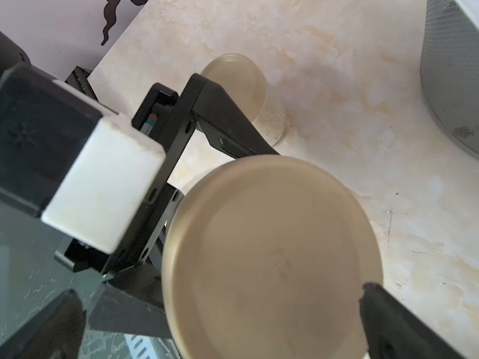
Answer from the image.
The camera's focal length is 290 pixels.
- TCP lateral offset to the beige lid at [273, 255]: 0.7 in right
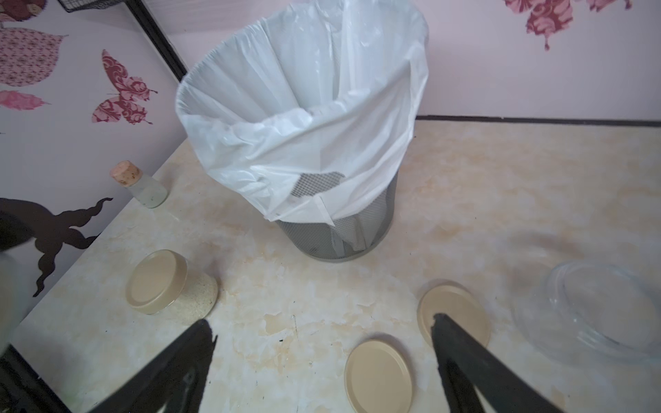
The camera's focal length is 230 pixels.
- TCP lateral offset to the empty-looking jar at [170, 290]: 8.4 in left
